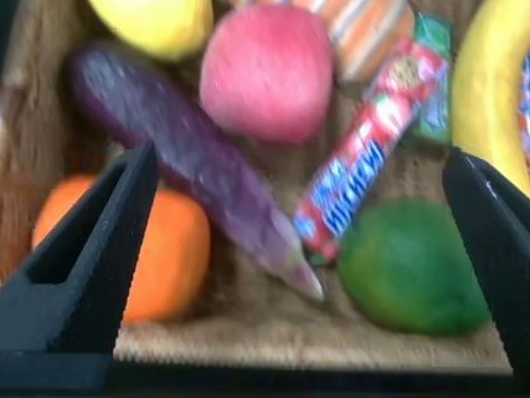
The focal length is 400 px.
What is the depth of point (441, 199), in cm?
25.0
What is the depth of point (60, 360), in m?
0.07
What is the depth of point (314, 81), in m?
0.19
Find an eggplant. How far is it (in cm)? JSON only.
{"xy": [128, 97], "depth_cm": 19.6}
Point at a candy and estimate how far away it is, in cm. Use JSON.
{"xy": [401, 91], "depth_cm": 21.2}
